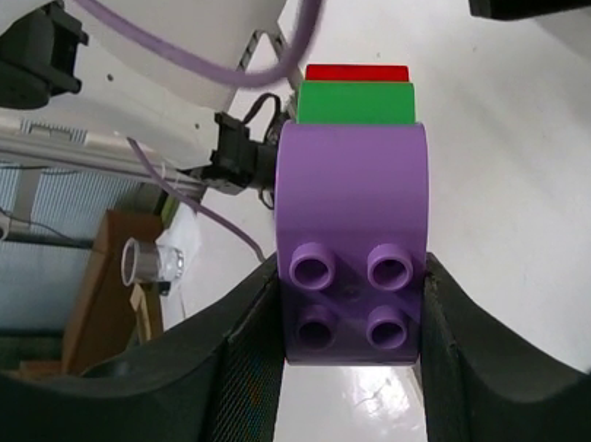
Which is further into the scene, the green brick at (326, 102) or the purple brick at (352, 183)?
The green brick.
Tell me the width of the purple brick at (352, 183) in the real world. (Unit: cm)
3.1 cm.
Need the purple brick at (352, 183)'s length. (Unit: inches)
2.2 in.
